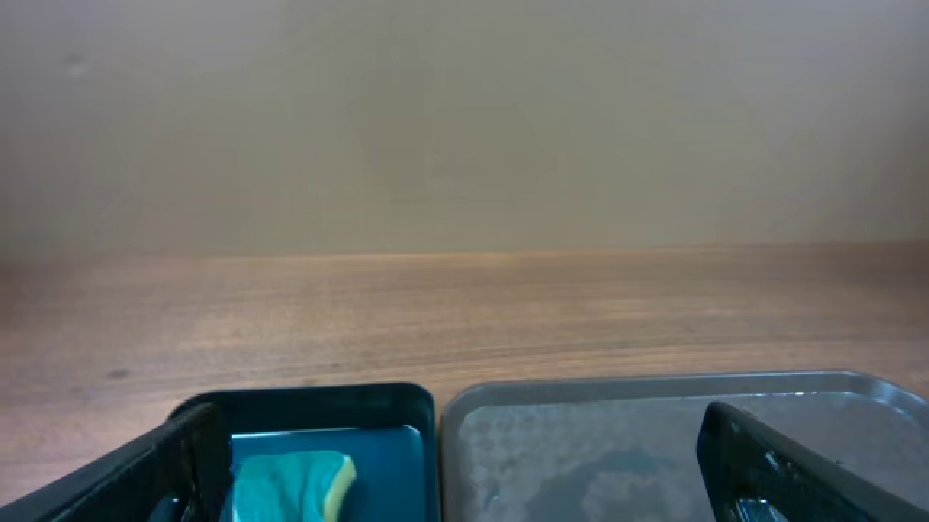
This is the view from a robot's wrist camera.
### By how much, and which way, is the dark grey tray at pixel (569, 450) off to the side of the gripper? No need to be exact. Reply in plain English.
The lateral shift required before the jaws line up with the dark grey tray is 8 centimetres to the right.

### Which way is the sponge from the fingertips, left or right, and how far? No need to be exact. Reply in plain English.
The left/right displacement of the sponge relative to the tool tip is 11 centimetres to the left.

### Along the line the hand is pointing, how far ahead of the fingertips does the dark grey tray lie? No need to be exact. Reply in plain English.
Moving straight along its axis, the tool tip reaches the level of the dark grey tray after 18 centimetres.

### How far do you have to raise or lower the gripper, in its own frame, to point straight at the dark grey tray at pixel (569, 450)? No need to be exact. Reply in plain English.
The gripper's vertical error to the dark grey tray at pixel (569, 450), expressed in its own frame, is 21 centimetres down.

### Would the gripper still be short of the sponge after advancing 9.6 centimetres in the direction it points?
Yep.

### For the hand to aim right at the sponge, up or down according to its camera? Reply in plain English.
From the wrist cam's viewpoint, getting the tool on the sponge means going down.

